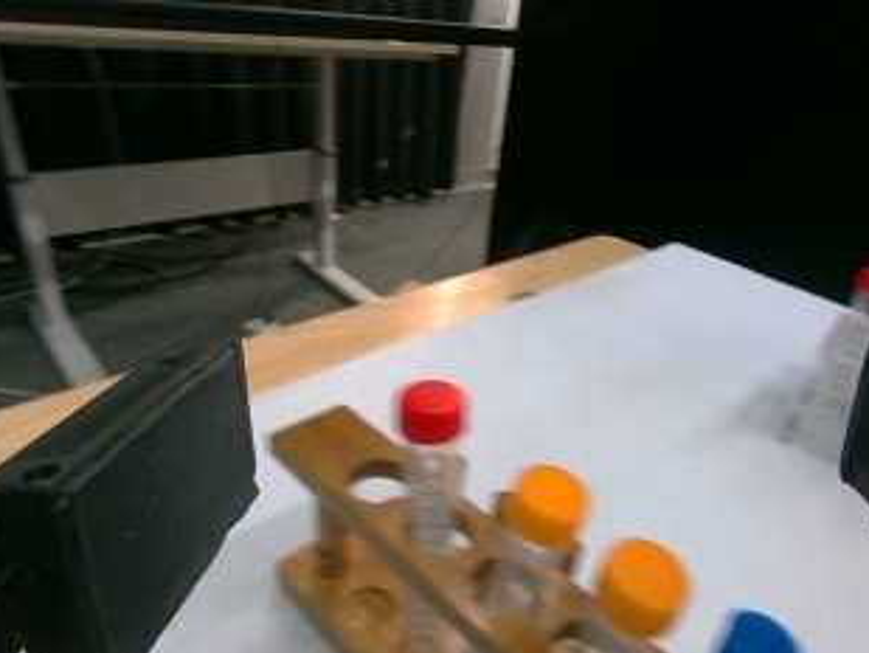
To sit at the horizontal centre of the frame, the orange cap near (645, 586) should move left.
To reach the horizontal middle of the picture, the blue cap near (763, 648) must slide left.
